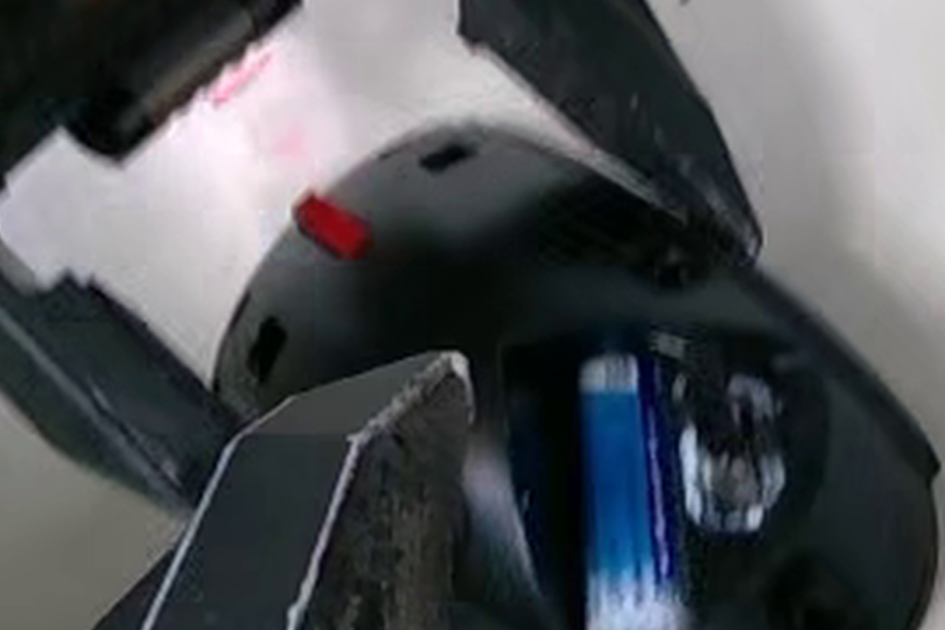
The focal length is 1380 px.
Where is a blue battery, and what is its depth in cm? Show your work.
Position in the image: (638, 610)
Opposite edges: (585, 506), (676, 503)
Apparent size = √((676 − 585)² + (506 − 503)²) = 91 px
Real size ≈ 1.0 cm
Depth = focal length × real size / apparent size = 1380 × 1.0 / 91 = 15.2 cm
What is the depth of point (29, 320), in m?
0.14
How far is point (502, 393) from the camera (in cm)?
15.5
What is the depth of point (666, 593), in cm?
14.8
